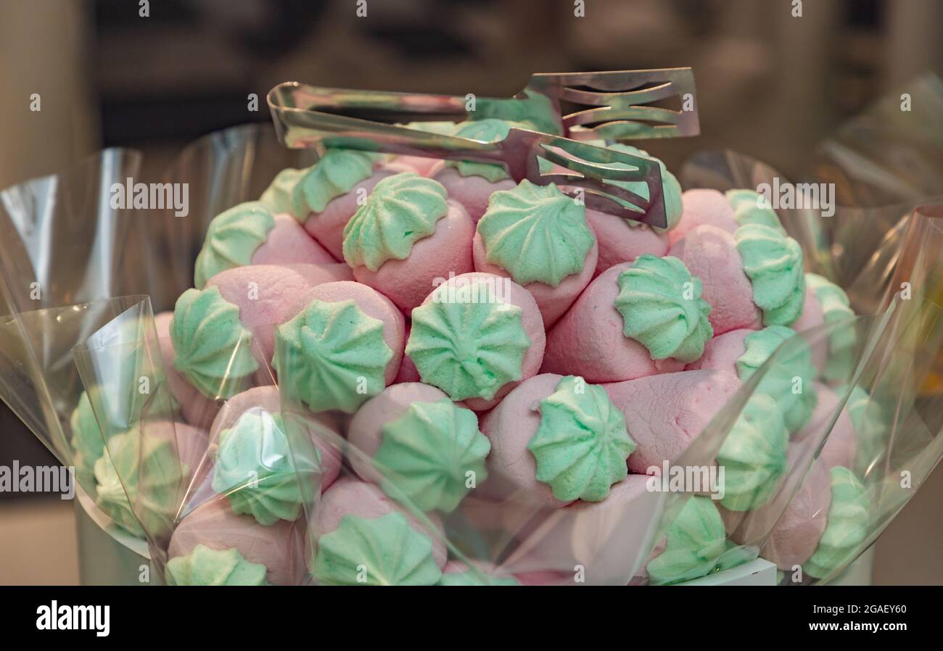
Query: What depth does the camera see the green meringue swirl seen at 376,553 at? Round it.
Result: 40 cm
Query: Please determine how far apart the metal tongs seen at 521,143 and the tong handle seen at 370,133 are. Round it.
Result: 5 cm
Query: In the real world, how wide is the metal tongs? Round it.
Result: 4 cm
